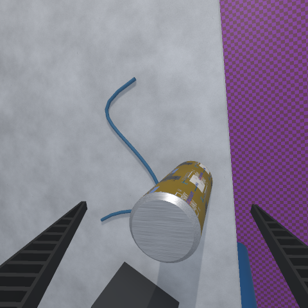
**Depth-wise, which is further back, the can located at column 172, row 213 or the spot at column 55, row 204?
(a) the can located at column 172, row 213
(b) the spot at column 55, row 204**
b

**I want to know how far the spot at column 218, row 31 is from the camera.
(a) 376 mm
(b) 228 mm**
b

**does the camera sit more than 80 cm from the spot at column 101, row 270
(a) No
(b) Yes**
a

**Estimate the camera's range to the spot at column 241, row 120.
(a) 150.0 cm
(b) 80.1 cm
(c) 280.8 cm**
b

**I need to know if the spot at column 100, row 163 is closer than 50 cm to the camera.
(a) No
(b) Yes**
b

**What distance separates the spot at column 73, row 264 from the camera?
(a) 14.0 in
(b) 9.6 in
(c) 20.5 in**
a

